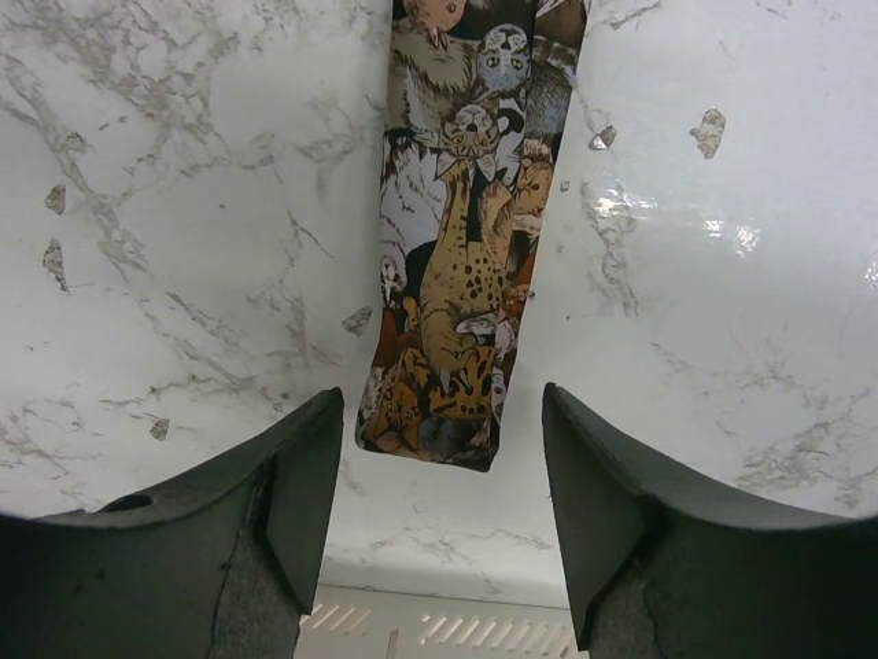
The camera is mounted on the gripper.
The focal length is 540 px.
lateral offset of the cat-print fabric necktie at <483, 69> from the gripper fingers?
right: 1.0 centimetres
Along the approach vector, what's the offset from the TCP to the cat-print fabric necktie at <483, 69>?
3.5 centimetres
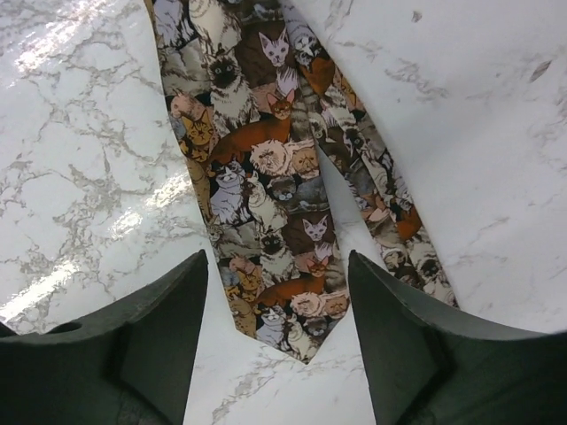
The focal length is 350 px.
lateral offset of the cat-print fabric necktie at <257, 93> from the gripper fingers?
left: 1.0 centimetres
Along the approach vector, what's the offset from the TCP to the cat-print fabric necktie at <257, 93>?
7.5 centimetres
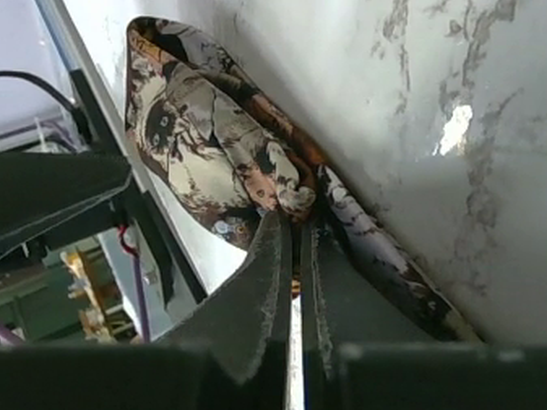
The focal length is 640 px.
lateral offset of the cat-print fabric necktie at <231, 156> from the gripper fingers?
left: 1.6 centimetres
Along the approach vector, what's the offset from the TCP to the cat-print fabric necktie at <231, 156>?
1.0 centimetres
